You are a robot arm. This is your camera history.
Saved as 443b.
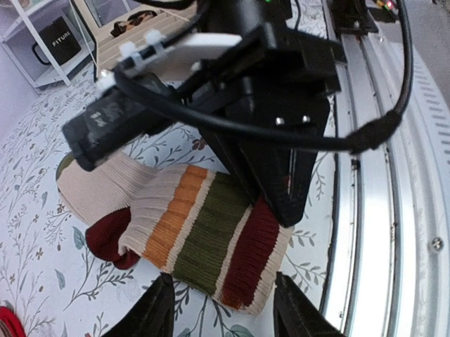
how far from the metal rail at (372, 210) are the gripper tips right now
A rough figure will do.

12 cm.

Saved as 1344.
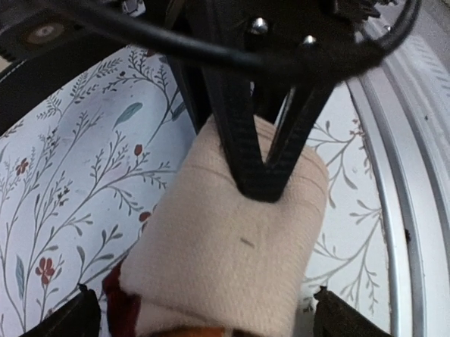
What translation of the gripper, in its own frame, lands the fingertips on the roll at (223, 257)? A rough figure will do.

0 cm to the right / 4 cm up / 1 cm back.

